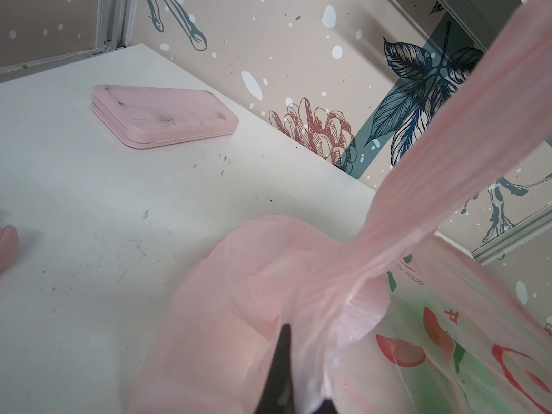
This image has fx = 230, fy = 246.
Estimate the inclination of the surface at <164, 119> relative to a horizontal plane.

around 0 degrees

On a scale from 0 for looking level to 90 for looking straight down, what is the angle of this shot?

around 36 degrees

